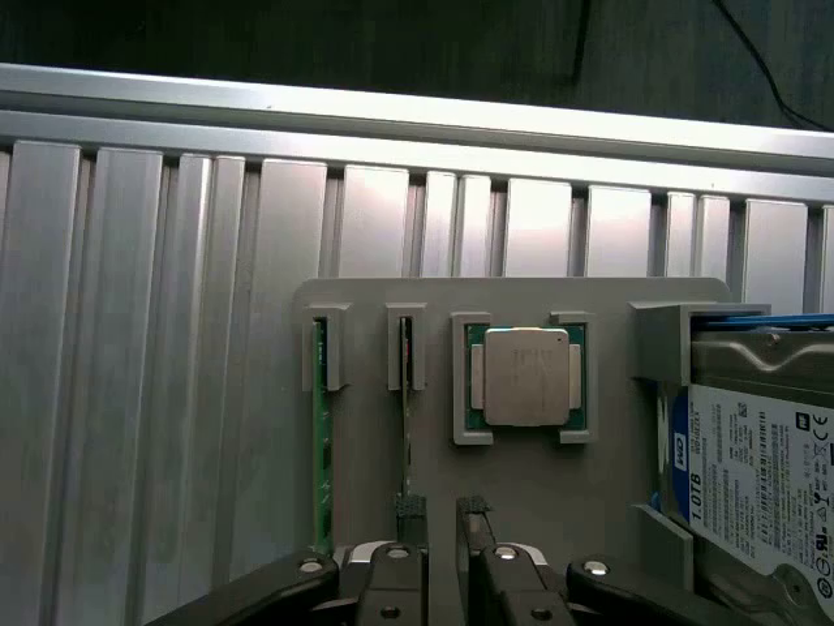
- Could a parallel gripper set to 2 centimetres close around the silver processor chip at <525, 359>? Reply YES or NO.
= NO
